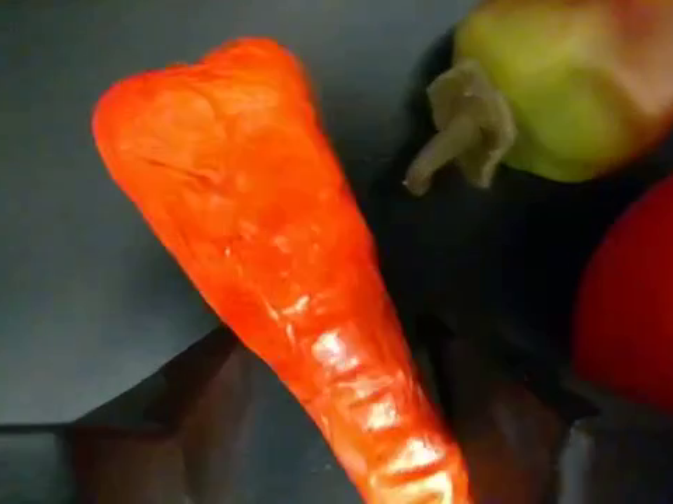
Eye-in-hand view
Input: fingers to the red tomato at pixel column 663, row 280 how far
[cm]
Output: around 6.2 cm
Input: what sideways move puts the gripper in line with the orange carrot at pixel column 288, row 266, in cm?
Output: left by 1.3 cm
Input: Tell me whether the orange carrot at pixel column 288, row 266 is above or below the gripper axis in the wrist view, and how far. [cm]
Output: up by 2.5 cm
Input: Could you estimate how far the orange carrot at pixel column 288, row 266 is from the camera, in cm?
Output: around 8.0 cm
